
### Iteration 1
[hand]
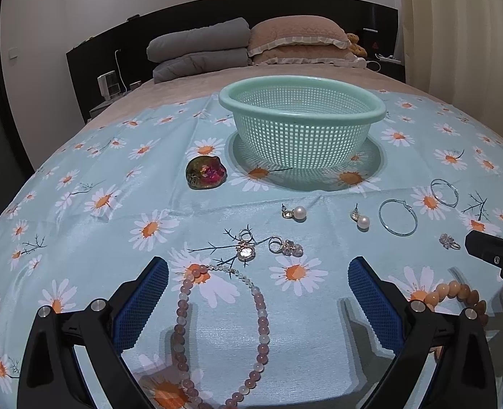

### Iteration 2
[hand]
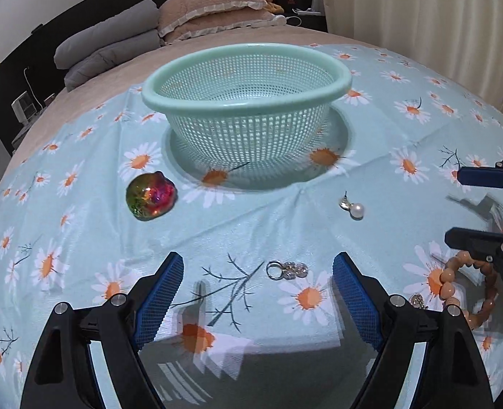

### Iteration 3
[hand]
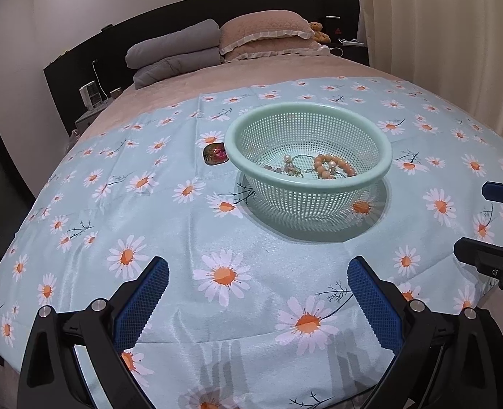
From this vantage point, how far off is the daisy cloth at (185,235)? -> Roughly 260 mm
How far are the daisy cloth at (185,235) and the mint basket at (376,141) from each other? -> Roughly 271 mm
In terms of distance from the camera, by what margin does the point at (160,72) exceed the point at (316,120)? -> Roughly 804 mm
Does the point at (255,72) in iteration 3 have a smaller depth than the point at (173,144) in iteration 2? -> Nope
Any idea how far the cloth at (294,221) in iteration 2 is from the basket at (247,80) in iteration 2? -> Roughly 228 mm
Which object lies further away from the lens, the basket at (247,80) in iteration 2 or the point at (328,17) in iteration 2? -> The point at (328,17) in iteration 2
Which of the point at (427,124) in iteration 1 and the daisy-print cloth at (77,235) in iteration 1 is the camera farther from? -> The point at (427,124) in iteration 1
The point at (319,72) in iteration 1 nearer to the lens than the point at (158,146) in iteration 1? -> Nope
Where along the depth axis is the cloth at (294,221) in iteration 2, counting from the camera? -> Roughly 162 mm
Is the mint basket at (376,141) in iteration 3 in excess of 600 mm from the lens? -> Nope
